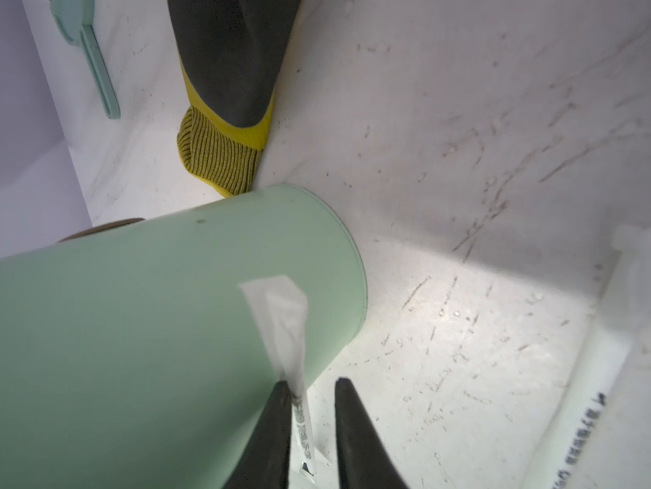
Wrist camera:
jaws-to-pale mint-green storage container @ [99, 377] translation	Left: 2.2 inches, up: 1.0 inches, back: 0.6 inches.
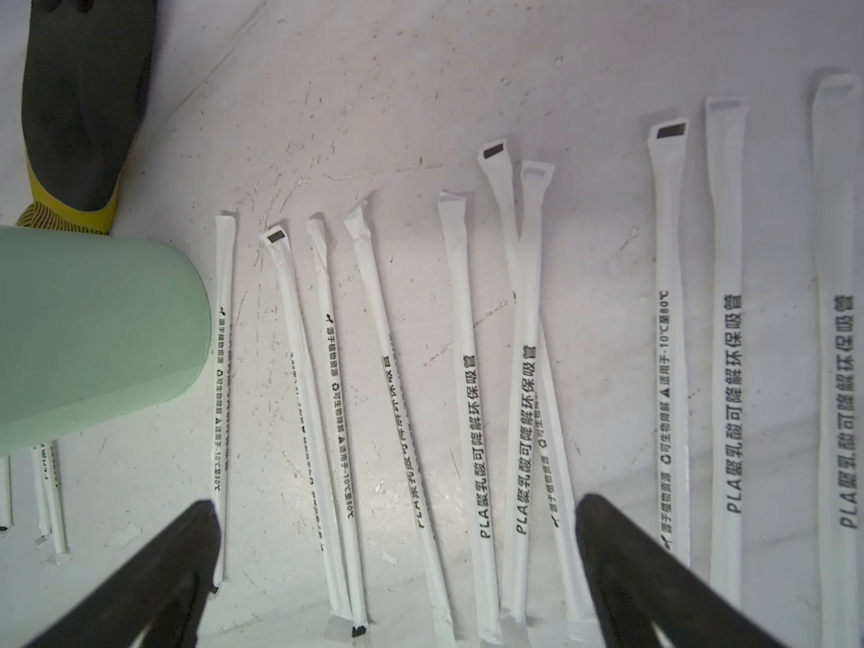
jaws-to-mint-green cup translation	Left: 5.9 inches, up: 0.3 inches, forward: 2.7 inches.
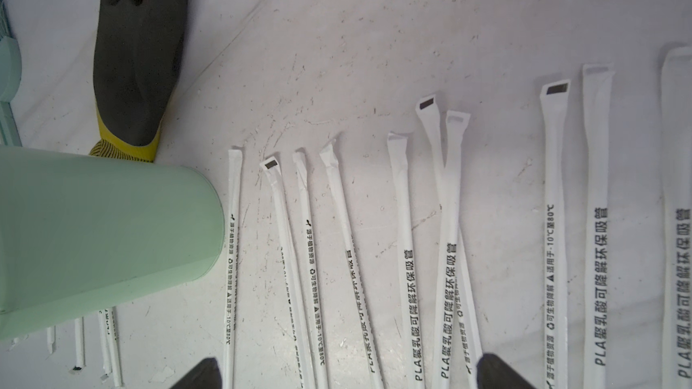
jaws-to-mint-green cup translation	Left: 5.8 inches, up: 0.5 inches, forward: 2.7 inches.
